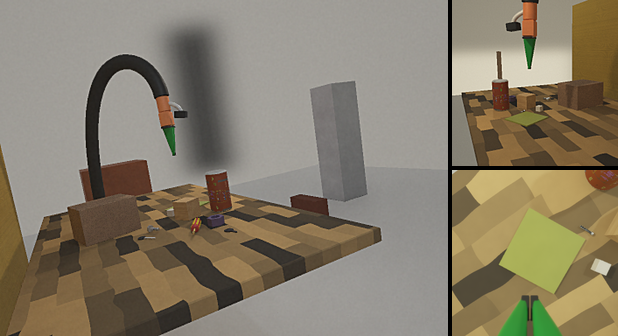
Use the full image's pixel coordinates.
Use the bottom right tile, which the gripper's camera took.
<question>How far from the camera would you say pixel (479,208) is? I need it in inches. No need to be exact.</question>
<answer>11</answer>
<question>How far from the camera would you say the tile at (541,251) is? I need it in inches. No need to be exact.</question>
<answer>12</answer>
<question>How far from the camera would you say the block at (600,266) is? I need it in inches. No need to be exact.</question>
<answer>11</answer>
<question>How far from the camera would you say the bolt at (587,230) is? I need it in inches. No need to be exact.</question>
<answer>12</answer>
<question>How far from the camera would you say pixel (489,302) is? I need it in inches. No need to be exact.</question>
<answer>12</answer>
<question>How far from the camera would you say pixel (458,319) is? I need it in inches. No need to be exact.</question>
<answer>12</answer>
